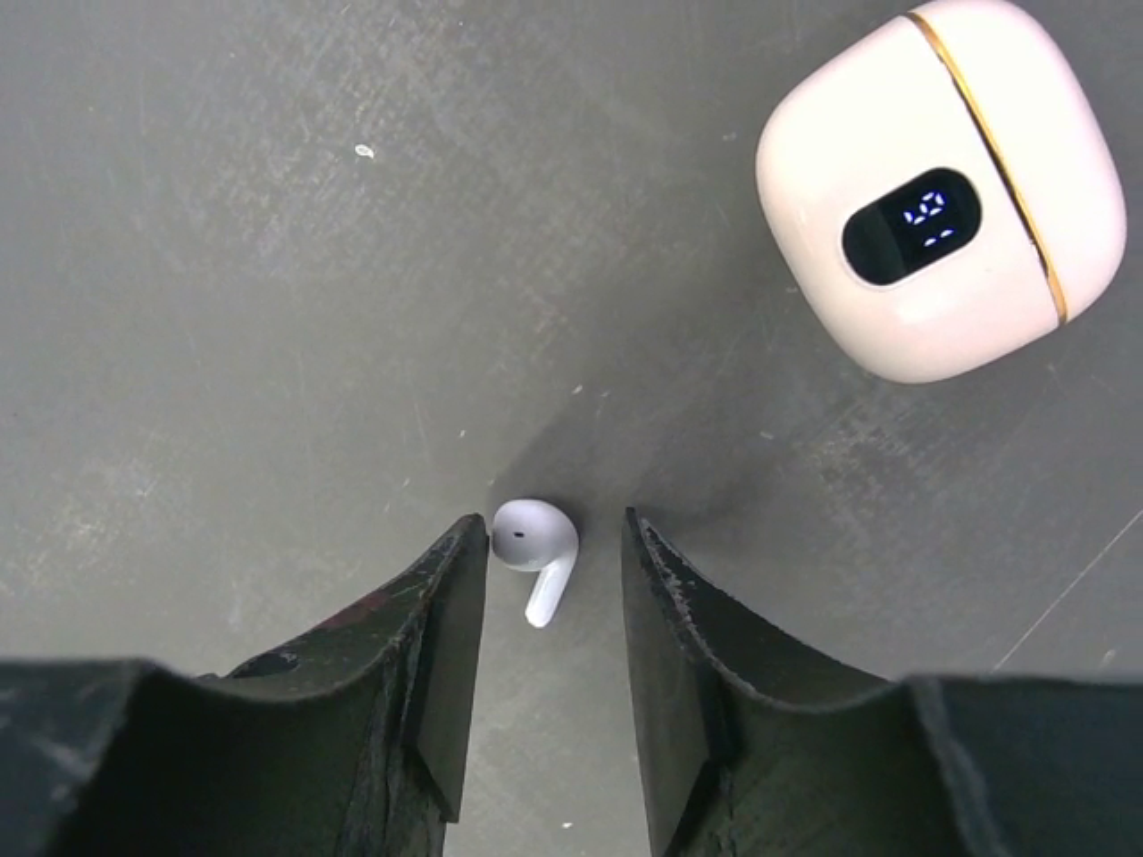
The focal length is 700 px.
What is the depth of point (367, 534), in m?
0.166
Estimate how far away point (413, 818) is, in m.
0.070
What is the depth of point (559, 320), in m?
0.140
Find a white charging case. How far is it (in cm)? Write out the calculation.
Pixel: (942, 195)
Edges: (865, 38), (1019, 345)
Size in pixels = √((1019 − 865)² + (345 − 38)²) = 343 px
Real size ≈ 5.1 cm
Depth = focal length × real size ÷ size in pixels = 700 × 5.1 ÷ 343 = 10.4 cm
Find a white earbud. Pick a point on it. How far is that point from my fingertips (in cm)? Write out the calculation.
Where the fingertips would meet: pixel (553, 529), depth ≈ 14.9 cm
White earbud: pixel (533, 534), depth ≈ 14.6 cm
Ahead = object depth − fingertip depth = 14.6 − 14.9 = -0.3 cm
Right of the fingertips ≈ -0.4 cm
Down from the fingertips ≈ 0.1 cm
Distance = √(ahead² + right² + down²) = √((-0.3)² + (-0.4)² + 0.1²) = 0.5 cm
